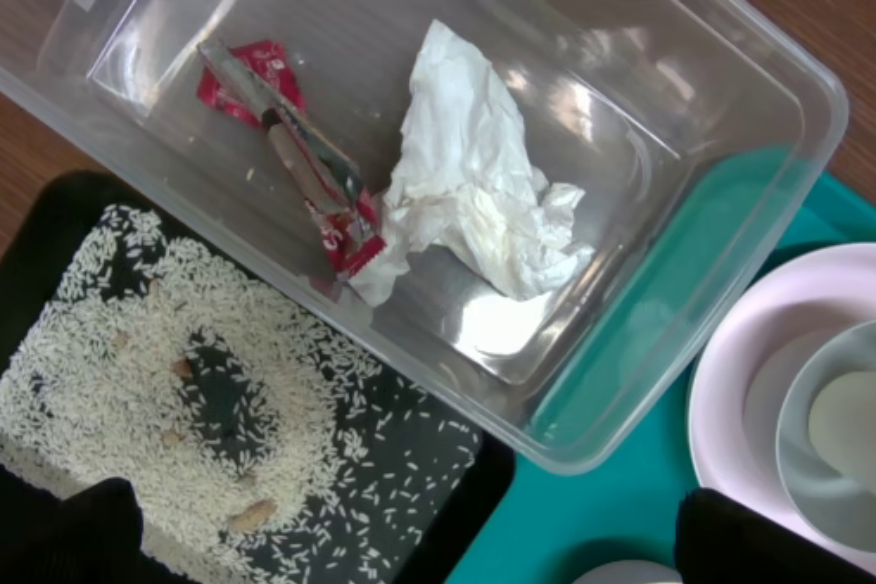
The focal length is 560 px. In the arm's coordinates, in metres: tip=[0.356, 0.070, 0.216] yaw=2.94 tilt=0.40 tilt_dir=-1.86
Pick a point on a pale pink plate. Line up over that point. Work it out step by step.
Pale pink plate: pixel (849, 284)
Spot straight below the gripper: (394, 351)
Error right in the image ≈ 0.253 m
Error up in the image ≈ 0.040 m
Image right, in the arm's axes = (cos(yaw), sin(yaw)) = (cos(2.94), sin(2.94)) = (-0.980, 0.200)
Image up, in the arm's axes = (-sin(yaw), cos(yaw)) = (-0.200, -0.980)
Move = error right × image right + error up × image up = 0.253 × (-0.980, 0.200) + 0.040 × (-0.200, -0.980) = (-0.256, 0.011) m
New position = tip + move = (0.356, 0.070) + (-0.256, 0.011) = (0.100, 0.081) m
Distance to move = √((-0.256)² + 0.011²) = 0.256 m
Lined up before the move (within 0.02 m)? 0.256 ≥ 0.02, so no
